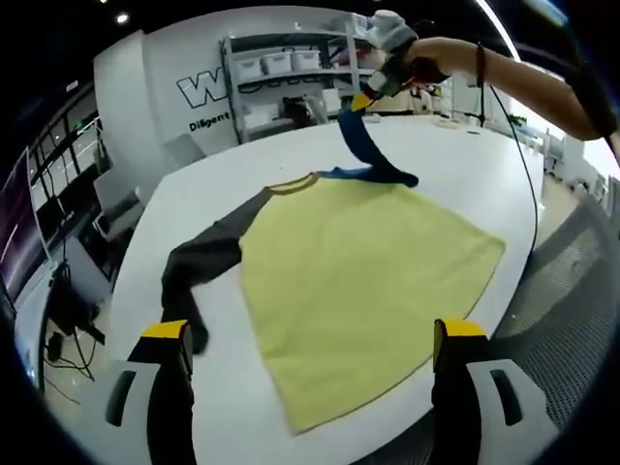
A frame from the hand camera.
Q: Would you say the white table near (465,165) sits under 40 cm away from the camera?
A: No
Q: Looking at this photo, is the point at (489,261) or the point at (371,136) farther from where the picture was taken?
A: The point at (371,136)
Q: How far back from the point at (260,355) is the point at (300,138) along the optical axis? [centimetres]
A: 71.3 cm
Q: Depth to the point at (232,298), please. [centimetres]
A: 23.6 cm
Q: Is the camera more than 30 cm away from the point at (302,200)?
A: Yes
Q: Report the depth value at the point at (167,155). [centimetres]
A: 175.7 cm
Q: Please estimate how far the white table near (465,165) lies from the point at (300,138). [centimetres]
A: 70.7 cm
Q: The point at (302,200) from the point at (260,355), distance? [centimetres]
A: 29.2 cm
